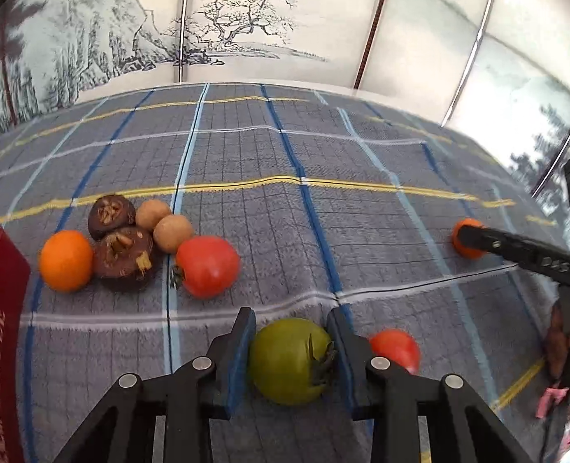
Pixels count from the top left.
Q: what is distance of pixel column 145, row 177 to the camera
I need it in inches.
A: 7.7
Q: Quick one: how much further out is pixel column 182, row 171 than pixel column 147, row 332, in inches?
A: 3.7
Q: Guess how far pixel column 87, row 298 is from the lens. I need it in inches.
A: 4.5
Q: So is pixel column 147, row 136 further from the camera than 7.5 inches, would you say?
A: yes
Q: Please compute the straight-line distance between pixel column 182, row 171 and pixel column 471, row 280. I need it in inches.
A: 10.6
